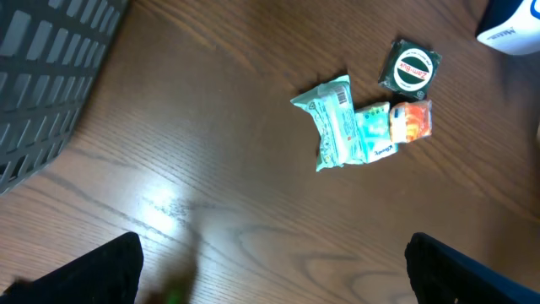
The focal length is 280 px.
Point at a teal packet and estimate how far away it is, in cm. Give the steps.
Location: (325, 101)
Endpoints: (319, 85), (334, 166)
Size in pixels = √((334 − 319)² + (166 − 85)²) = 82 px
Actual size ≈ 10.8 cm
Depth = focal length × actual size ÷ size in pixels = 280 × 10.8 ÷ 82 = 36.9 cm
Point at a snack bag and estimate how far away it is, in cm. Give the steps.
Location: (411, 127)
Endpoints: (390, 122), (430, 121)
Size in pixels = √((430 − 390)² + (122 − 121)²) = 40 px
Actual size ≈ 5.6 cm
Depth = focal length × actual size ÷ size in pixels = 280 × 5.6 ÷ 40 = 39.2 cm
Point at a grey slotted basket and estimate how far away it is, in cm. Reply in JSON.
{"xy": [56, 32], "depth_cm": 20.0}
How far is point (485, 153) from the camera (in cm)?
45.0
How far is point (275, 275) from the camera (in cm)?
42.1
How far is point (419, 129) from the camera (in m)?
0.363
